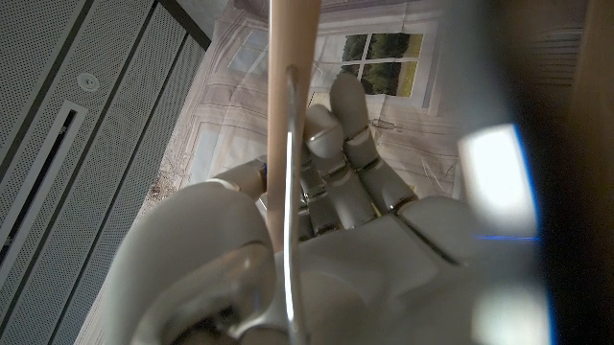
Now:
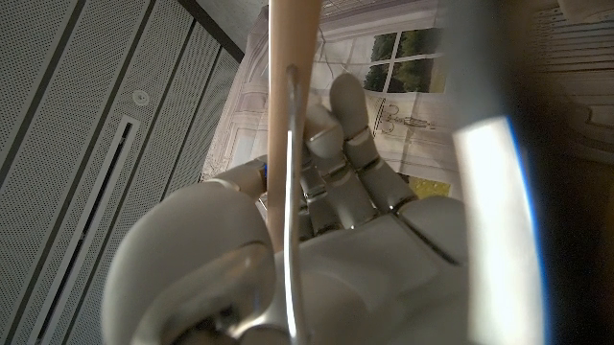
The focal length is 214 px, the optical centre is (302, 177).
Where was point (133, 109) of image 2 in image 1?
[78, 95]
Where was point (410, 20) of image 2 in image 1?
[379, 23]
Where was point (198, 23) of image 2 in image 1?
[160, 5]
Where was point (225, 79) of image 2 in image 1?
[190, 68]
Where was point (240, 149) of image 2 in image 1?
[202, 144]
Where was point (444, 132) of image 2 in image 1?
[410, 135]
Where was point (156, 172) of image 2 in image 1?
[108, 167]
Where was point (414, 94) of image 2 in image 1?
[383, 96]
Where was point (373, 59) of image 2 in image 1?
[344, 59]
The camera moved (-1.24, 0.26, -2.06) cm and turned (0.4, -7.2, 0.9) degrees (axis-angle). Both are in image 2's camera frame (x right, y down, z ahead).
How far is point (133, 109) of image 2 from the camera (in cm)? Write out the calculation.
Same point in image 1: (78, 95)
Lens distortion: small, but non-square pixels can throw off triangulation
Estimated depth ≈ 110.3 cm
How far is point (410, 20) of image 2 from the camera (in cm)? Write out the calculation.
Same point in image 1: (379, 23)
Lens distortion: small, but non-square pixels can throw off triangulation
Estimated depth ≈ 55.0 cm
